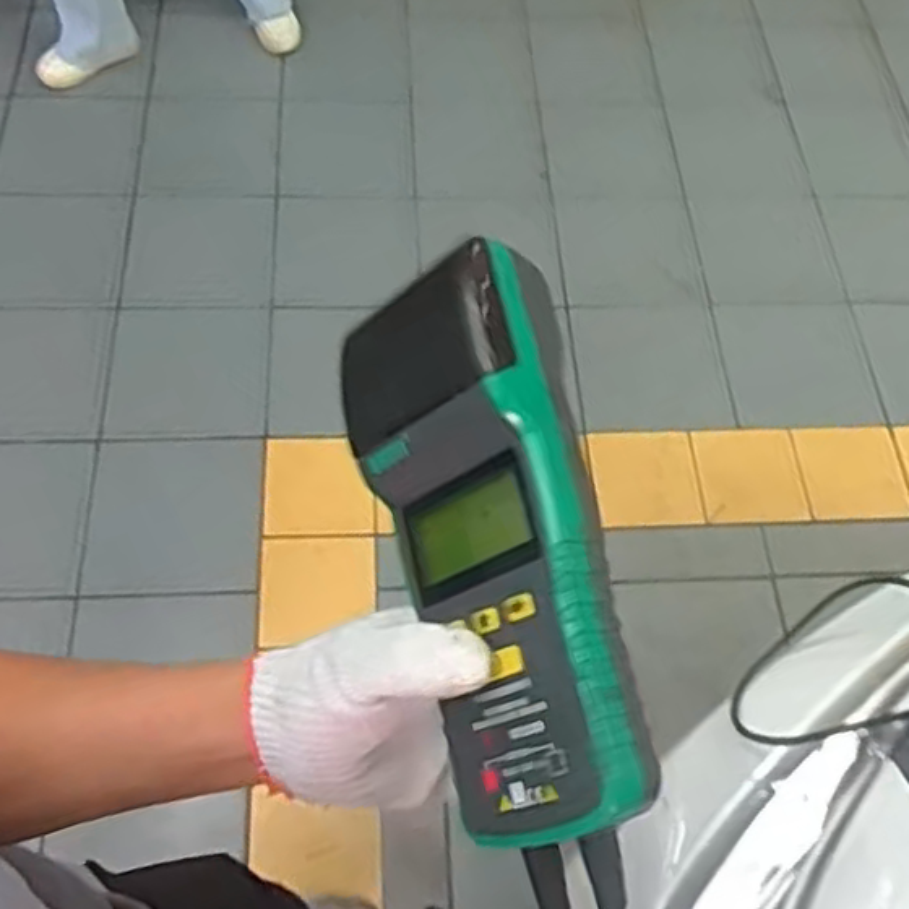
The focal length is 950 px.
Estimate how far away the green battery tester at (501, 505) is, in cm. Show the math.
Edge pixels: (428, 269), (561, 843)
Real size ≈ 23.9 cm
Size in the image = √((561 − 428)² + (843 − 269)²) = 589 px
Distance = focal length × real size / size in the image = 950 × 23.9 / 589 = 38.5 cm
